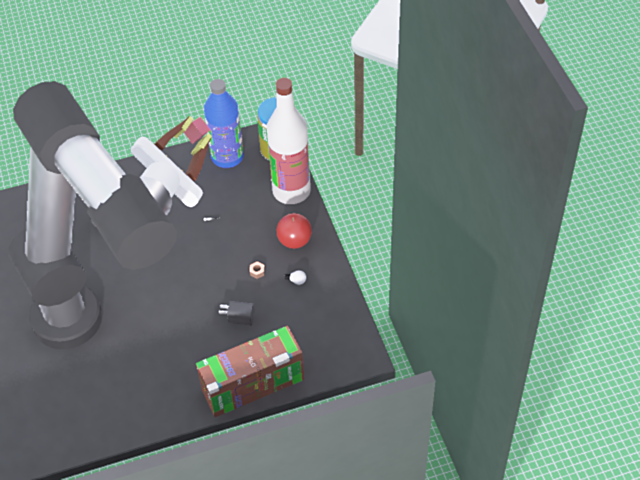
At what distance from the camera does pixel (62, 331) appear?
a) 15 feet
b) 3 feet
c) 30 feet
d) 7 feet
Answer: d
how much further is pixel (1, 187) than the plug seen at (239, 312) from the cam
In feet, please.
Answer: 5 feet
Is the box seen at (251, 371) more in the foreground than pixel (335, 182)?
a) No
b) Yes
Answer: b
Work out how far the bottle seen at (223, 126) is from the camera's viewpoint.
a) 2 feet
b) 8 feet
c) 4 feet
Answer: b
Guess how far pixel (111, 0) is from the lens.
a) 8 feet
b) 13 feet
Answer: b
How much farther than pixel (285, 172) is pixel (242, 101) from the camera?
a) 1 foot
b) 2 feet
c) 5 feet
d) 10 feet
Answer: c
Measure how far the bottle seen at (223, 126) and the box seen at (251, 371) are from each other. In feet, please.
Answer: 2 feet
